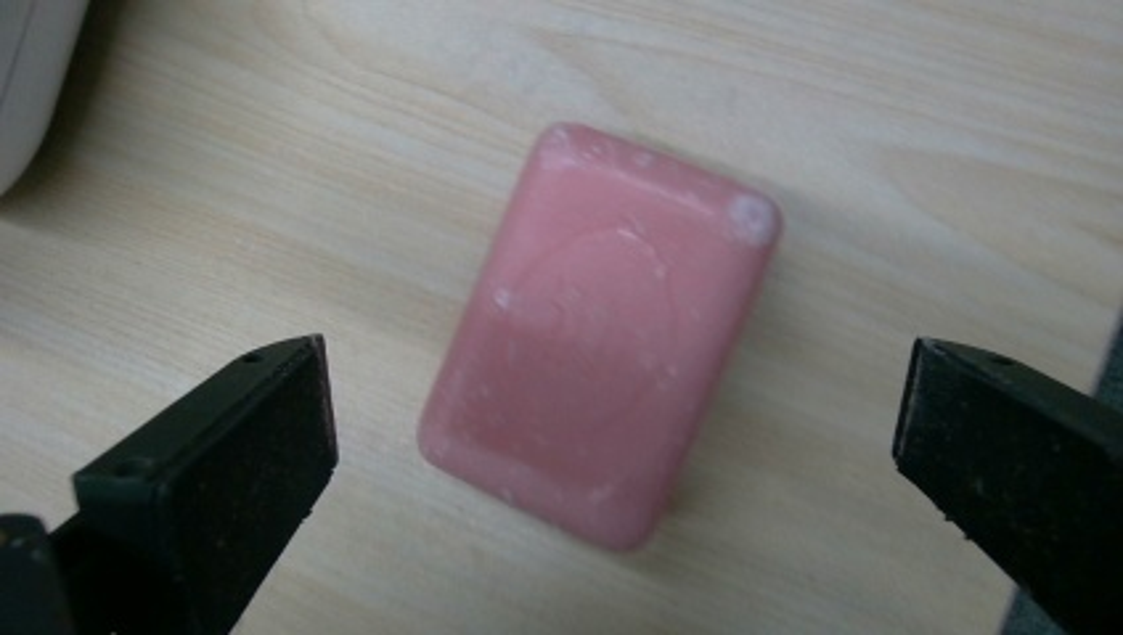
Prompt: The pink soap bar at [602, 329]: how wide in cm? Format: JSON
Response: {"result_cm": 5.0}

Prompt: What would a ruler say the pink soap bar at [602, 329] is, lengthwise in cm? Format: JSON
Response: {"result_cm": 7.5}

Prompt: Find the distance between the dish at [33, 80] and the pink soap bar at [602, 329]. Answer in cm. Format: JSON
Response: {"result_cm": 14.3}

